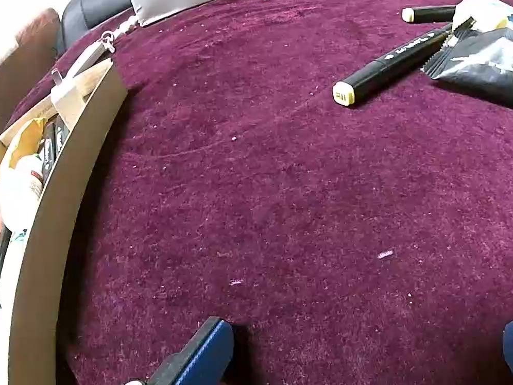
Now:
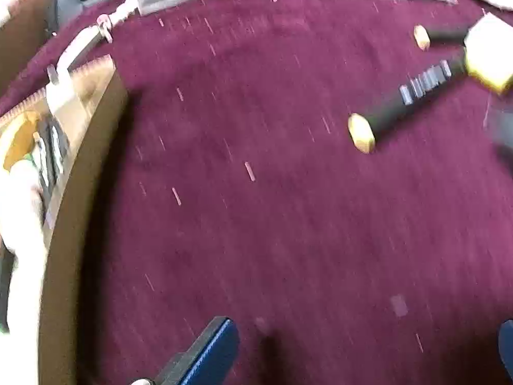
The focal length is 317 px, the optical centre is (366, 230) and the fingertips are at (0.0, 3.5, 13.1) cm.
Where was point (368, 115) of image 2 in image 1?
[350, 78]
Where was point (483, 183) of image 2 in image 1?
[477, 131]
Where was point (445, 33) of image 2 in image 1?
[433, 11]
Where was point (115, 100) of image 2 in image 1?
[113, 93]
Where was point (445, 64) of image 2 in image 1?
[430, 31]
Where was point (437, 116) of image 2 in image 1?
[424, 77]
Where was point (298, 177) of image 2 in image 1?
[281, 140]
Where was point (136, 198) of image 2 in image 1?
[127, 176]
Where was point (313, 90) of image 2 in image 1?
[300, 67]
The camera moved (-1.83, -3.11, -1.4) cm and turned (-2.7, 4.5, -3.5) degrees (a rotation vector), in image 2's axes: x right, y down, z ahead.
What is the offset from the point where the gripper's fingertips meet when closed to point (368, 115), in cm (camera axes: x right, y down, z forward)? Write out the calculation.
Match in image 1: (350, 78)
Lens distortion: too large to triangulate
Depth by eye ≈ 18.2 cm
Right of the camera ≈ 0.2 cm
Down from the camera ≈ -6.9 cm
Offset = (right, down, depth) - fingertips = (0.2, -6.9, 18.2) - (0.0, 3.5, 13.1) = (0.2, -10.4, 5.1) cm
Between the fingers? no
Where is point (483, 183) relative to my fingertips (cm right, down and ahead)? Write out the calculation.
Match in image 1: (477, 131)
Lens distortion: large, but it has little effect on this depth
With the camera's turn undone = (477, 131) rotated by (2.7, -4.5, 3.5) degrees = (457, 123)
Disparity in y = 123 - 183 = -60 px
Pixels from centre = 123 - 230 = -107 px
Depth = (focal length × move down - pixels from centre × move ahead) / disparity = (317 × (-3.11) - (-107) × (-1.4)) / (-60) = (-985.87 - 149.8) / (-60) = -1135.67 / (-60) = 18.9 cm
Right of the camera ≈ 7.5 cm
Down from the camera ≈ -3.0 cm
Offset = (right, down, depth) - fingertips = (7.5, -3.0, 18.9) - (0.0, 3.5, 13.1) = (7.5, -6.5, 5.8) cm
Between the fingers? no
